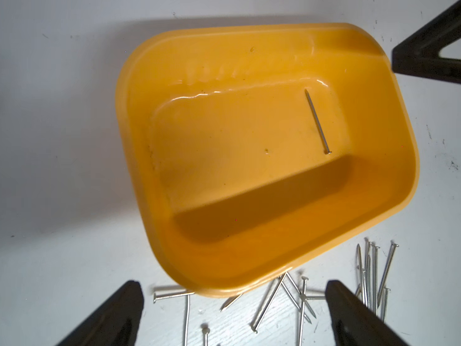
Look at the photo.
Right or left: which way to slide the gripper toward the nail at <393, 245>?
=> Right, that's it.
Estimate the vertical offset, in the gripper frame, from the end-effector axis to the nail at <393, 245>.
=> Move 10.7 centimeters down.
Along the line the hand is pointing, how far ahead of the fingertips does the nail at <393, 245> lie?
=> It's 13.1 centimeters.
